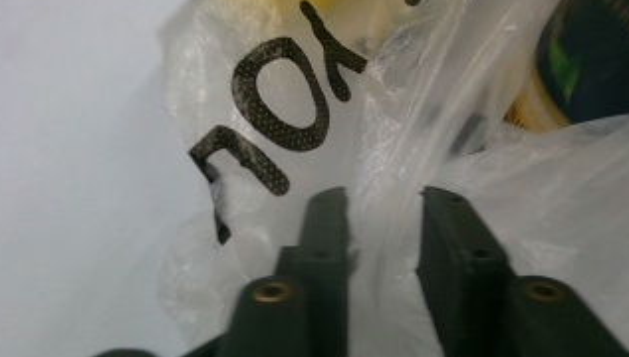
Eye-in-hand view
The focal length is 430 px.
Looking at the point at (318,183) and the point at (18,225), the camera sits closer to the point at (318,183).
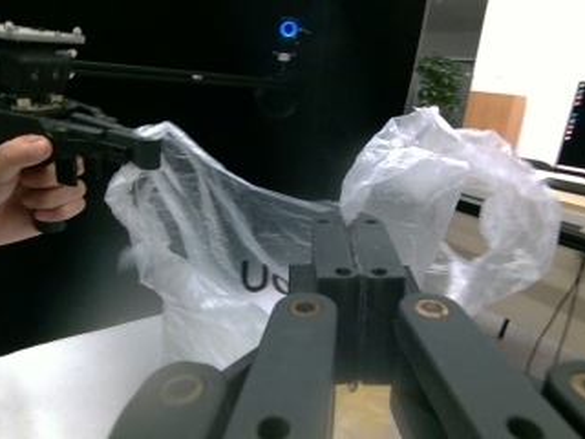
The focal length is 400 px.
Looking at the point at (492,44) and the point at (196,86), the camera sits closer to the point at (196,86).
